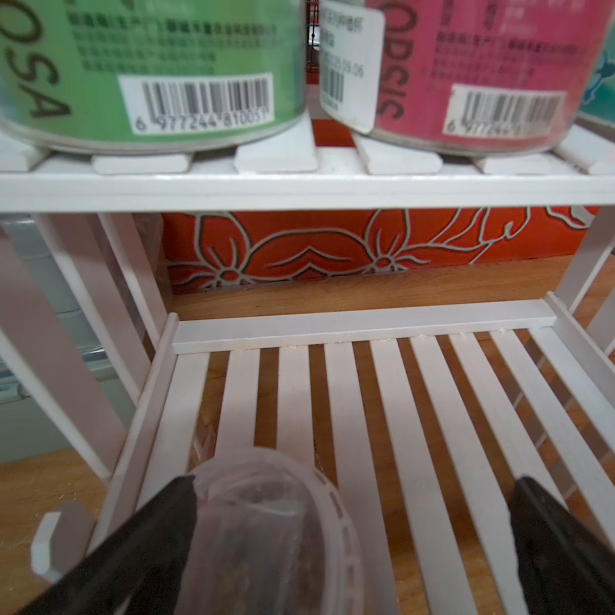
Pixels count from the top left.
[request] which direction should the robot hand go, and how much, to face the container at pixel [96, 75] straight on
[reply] 4.9 centimetres to the left / 9.4 centimetres up
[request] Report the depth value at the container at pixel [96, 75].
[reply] 6.7 centimetres
